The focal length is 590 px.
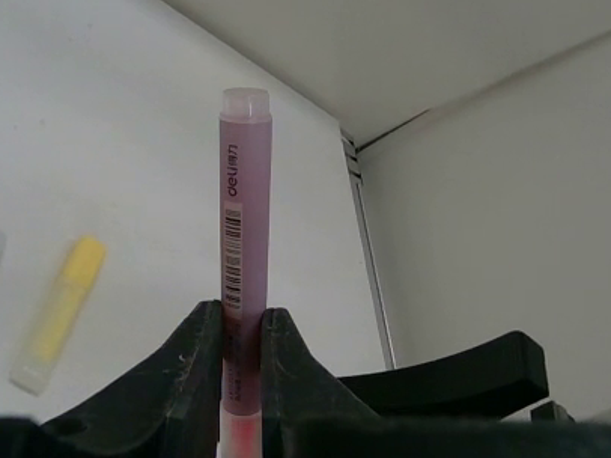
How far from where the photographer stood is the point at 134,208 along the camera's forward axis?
1.613 ft

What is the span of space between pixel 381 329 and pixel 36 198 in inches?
19.91

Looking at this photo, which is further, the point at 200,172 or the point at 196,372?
the point at 200,172

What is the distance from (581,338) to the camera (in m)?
0.743

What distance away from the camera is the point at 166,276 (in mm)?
495

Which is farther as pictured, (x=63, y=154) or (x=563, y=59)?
(x=563, y=59)

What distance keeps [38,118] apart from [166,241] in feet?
0.475

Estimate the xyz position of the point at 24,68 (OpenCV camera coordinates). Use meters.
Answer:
(-0.219, -0.125, 0.447)

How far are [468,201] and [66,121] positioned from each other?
1.935 ft

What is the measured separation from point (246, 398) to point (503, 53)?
0.778 m

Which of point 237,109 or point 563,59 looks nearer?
point 237,109

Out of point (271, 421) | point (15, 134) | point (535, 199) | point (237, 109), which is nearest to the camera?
point (271, 421)

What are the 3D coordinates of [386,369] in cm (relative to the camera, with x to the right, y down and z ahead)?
(10.3, 18.2, 76.1)

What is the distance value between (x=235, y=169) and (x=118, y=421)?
0.213 feet

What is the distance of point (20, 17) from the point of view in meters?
0.461

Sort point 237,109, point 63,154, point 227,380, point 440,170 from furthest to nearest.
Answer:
point 440,170, point 63,154, point 227,380, point 237,109

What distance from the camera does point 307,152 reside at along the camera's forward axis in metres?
0.788

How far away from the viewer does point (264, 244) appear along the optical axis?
13.4cm

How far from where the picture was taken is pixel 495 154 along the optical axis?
2.819 ft

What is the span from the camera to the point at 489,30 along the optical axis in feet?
2.524

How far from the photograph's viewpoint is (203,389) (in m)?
0.101

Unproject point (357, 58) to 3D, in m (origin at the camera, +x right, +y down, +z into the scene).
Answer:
(0.066, -0.221, 0.778)

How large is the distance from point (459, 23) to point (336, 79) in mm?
170
